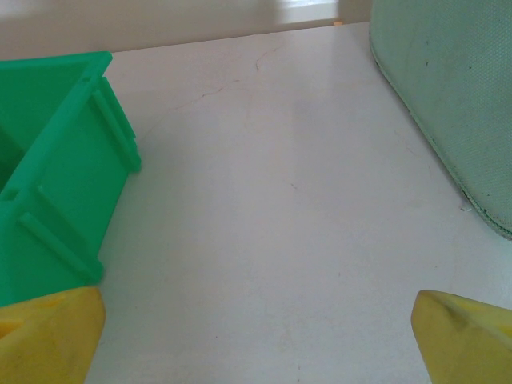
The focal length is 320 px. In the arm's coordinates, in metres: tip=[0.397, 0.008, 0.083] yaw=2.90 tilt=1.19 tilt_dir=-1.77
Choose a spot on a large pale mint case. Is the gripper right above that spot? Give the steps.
Large pale mint case: at (457, 96)
Where the gripper would land: (274, 362)
Offset right in the image ≈ 0.120 m
Offset up in the image ≈ 0.133 m
Image right, in the arm's axes = (cos(yaw), sin(yaw)) = (cos(2.90), sin(2.90)) = (-0.971, 0.239)
Image up, in the arm's axes = (-sin(yaw), cos(yaw)) = (-0.239, -0.971)
Move = offset right · image right + offset up · image up = 0.120 · (-0.971, 0.239) + 0.133 · (-0.239, -0.971) = (-0.148, -0.100) m
New position = tip + move = (0.397, 0.008) + (-0.148, -0.100) = (0.249, -0.092) m
Distance to move = √((-0.148)² + (-0.100)²) = 0.179 m
Lined up (within 0.02 m)? 0.179 ≥ 0.02, so no
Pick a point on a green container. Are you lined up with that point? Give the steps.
Green container: at (49, 176)
Where the gripper would land: (274, 362)
Offset right in the image ≈ -0.097 m
Offset up in the image ≈ 0.064 m
Image right, in the arm's axes = (cos(yaw), sin(yaw)) = (cos(2.90), sin(2.90)) = (-0.971, 0.239)
Image up, in the arm's axes = (-sin(yaw), cos(yaw)) = (-0.239, -0.971)
Move = offset right · image right + offset up · image up = -0.097 · (-0.971, 0.239) + 0.064 · (-0.239, -0.971) = (0.079, -0.085) m
New position = tip + move = (0.397, 0.008) + (0.079, -0.085) = (0.476, -0.077) m
Distance to move = √(0.079² + (-0.085)²) = 0.116 m
Lined up (within 0.02 m)? 0.116 ≥ 0.02, so no
